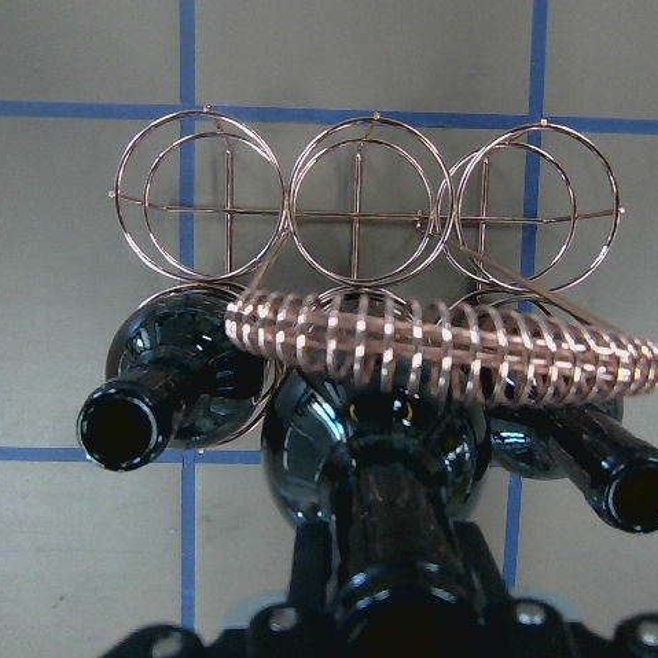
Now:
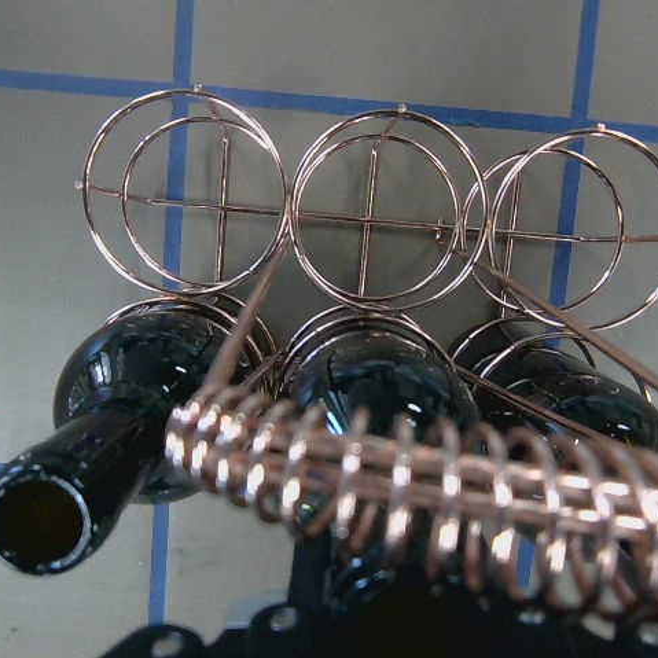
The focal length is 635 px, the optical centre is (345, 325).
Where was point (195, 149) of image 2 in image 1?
[202, 161]
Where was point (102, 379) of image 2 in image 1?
[143, 346]
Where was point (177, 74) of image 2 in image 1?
[183, 97]
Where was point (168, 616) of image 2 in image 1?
[197, 578]
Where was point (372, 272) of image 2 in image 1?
[363, 259]
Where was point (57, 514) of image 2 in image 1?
[133, 424]
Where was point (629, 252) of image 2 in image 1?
[582, 228]
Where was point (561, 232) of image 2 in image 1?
[525, 216]
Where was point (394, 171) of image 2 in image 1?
[377, 171]
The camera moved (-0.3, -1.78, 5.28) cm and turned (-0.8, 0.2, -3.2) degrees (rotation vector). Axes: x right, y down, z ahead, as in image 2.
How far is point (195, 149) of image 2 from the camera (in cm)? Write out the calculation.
In image 1: (202, 161)
Lens distortion: small
Corrected for the turn = (202, 161) rotated by (0.8, -0.2, 3.2) degrees = (209, 144)
Parallax in x = 209 - 195 = 14 px
Pixels from centre = 209 - 345 = -136 px
Depth = (focal length × move right - pixels from centre × move ahead) / parallax = (635 × (-0.3) - (-136) × 5.28) / 14 = (-190.5 - (-718.08)) / 14 = 527.58 / 14 = 37.7 cm
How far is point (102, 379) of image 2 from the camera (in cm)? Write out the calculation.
In image 1: (143, 346)
Lens distortion: small
Corrected for the turn = (143, 346) rotated by (0.8, -0.2, 3.2) degrees = (140, 326)
Parallax in y = 326 - 379 = -53 px
Pixels from centre = 326 - 325 = 1 px
Depth = (focal length × move down - pixels from centre × move ahead) / parallax = (635 × (-1.78) - 1 × 5.28) / (-53) = (-1130.3 - 5.28) / (-53) = -1135.58 / (-53) = 21.4 cm
